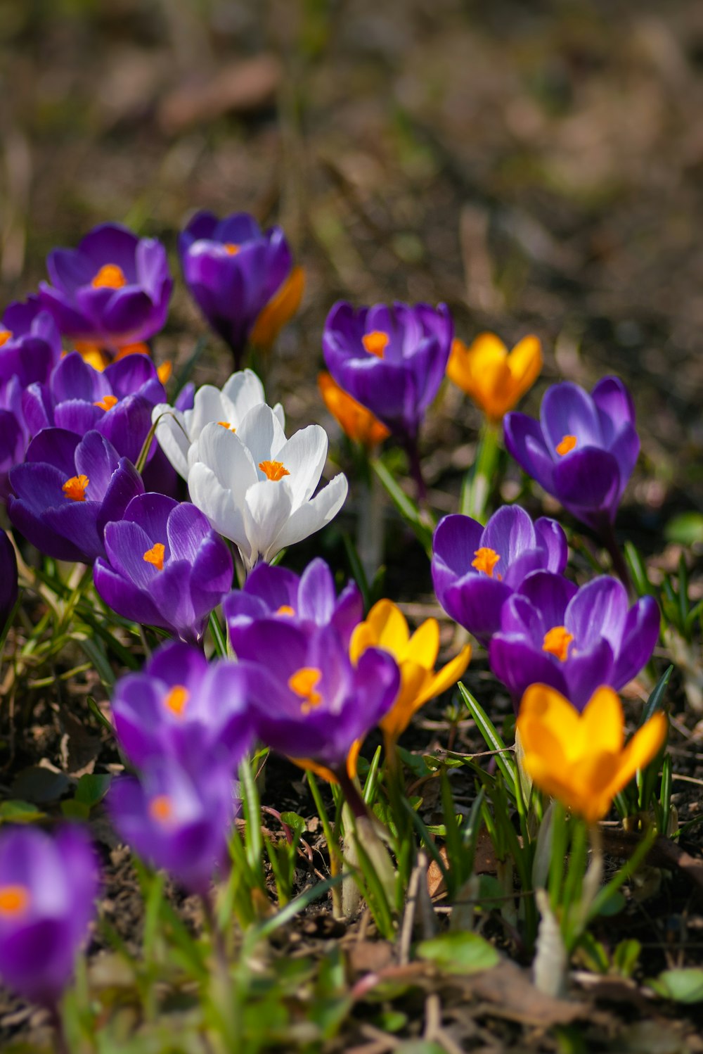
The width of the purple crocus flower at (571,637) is 5.4 cm.
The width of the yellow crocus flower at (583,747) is 3.9 cm.
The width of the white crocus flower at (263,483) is 5.5 cm.
